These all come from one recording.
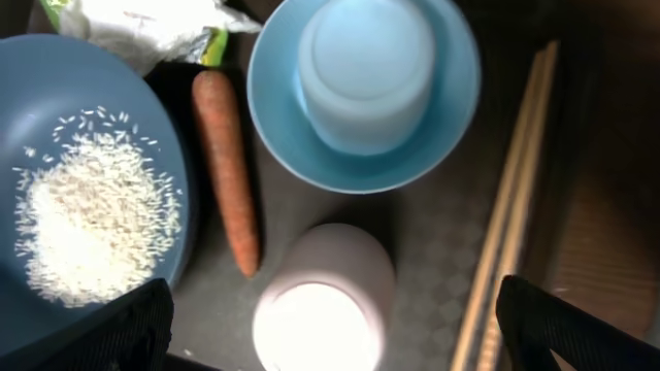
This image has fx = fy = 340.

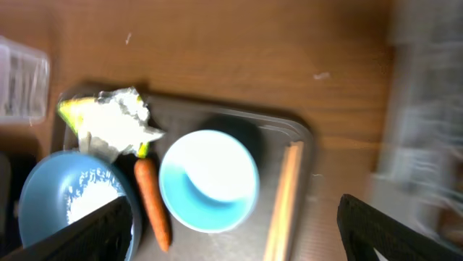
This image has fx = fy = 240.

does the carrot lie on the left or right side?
Left.
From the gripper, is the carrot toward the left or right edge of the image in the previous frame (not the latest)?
Left.
